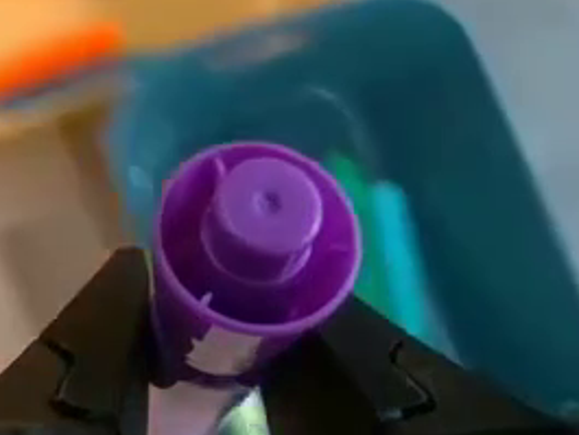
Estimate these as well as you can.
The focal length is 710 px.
Q1. Distance from camera to pixel (162,169): does it exceed 0.2 metres?
(A) Yes
(B) No
A1. (A)

Q2. The purple marker @ (256,252) or pixel (442,151), farther from camera?
(A) pixel (442,151)
(B) the purple marker @ (256,252)
A2. (A)

Q3. What is the Euclidean distance between the purple marker @ (256,252) and pixel (162,169)?
(A) 1.042 metres
(B) 0.255 metres
(C) 0.516 metres
(D) 2.104 metres
A3. (B)

